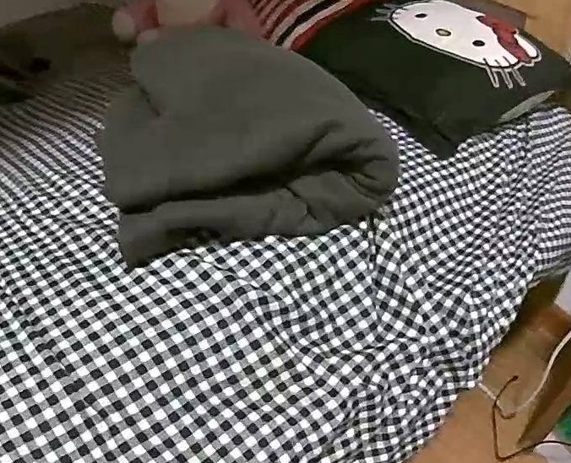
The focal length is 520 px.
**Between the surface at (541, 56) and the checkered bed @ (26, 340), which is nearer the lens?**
The checkered bed @ (26, 340)

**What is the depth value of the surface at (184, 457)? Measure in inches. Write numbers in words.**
Fourteen inches

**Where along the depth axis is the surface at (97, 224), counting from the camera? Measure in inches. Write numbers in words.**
Twenty inches

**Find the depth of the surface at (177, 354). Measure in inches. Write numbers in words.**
Sixteen inches

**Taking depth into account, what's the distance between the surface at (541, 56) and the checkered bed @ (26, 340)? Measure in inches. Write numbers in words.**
Thirty-five inches

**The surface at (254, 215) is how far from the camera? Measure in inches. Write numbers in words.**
Nineteen inches

